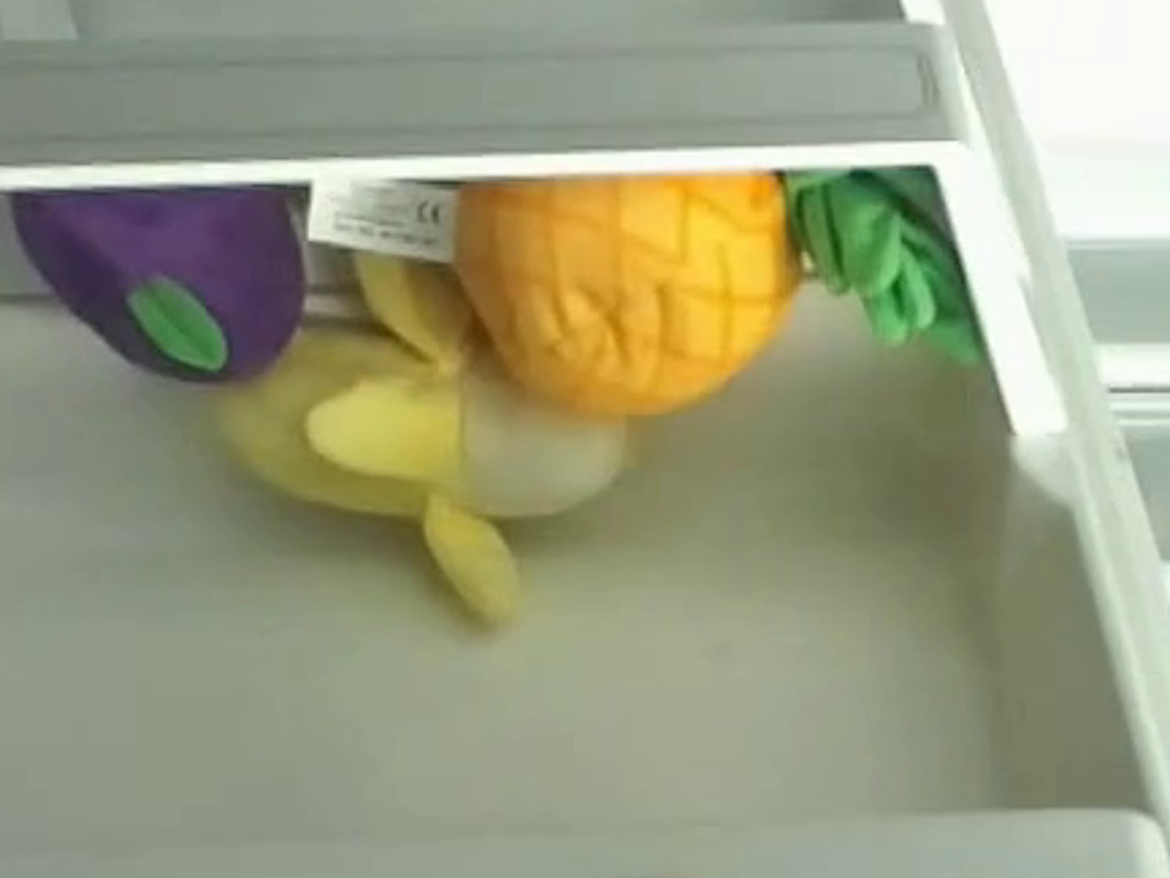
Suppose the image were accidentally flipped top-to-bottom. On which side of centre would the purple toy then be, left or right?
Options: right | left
left
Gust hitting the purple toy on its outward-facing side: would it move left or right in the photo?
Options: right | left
right
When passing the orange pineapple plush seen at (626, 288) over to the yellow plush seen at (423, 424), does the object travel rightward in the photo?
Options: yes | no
no
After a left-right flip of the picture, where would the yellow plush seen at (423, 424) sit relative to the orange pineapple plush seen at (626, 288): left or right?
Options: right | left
right
